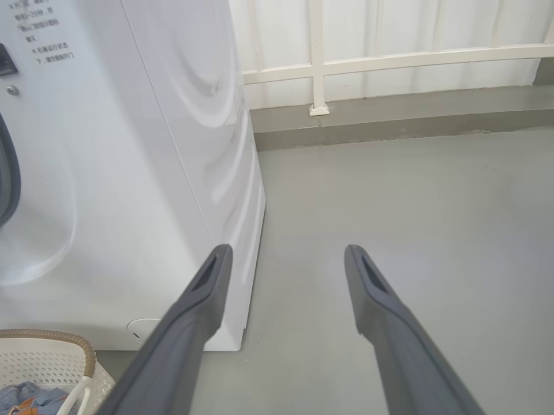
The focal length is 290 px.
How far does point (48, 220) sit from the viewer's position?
0.309 meters

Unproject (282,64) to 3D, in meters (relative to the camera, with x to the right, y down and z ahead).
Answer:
(0.019, -0.484, 0.959)

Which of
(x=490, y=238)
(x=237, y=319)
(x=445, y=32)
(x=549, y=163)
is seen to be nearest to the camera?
(x=237, y=319)

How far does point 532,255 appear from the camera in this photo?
1.722 ft

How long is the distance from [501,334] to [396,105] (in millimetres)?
802

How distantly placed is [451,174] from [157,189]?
77.0 centimetres

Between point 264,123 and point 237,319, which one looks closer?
point 237,319

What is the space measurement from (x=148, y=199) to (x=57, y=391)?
0.405 metres

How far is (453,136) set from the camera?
2.968 feet

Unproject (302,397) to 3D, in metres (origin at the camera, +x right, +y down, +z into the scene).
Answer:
(0.036, 0.273, 0.403)

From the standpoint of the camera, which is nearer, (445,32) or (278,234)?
(278,234)

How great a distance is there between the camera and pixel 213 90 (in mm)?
399

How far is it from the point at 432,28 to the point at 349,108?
34.5 centimetres

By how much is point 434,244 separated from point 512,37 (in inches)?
31.89

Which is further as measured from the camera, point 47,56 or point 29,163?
point 29,163

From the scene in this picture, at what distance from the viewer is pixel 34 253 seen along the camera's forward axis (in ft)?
1.130

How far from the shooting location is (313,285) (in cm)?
55.1

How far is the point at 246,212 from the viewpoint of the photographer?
546 mm

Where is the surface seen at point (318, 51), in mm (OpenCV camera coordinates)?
(131, -492, 886)

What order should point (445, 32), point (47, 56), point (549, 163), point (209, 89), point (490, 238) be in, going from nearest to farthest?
point (47, 56) → point (209, 89) → point (490, 238) → point (549, 163) → point (445, 32)

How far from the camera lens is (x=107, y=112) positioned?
0.682 ft

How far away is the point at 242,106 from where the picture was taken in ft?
1.889

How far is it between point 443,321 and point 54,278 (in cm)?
56.8
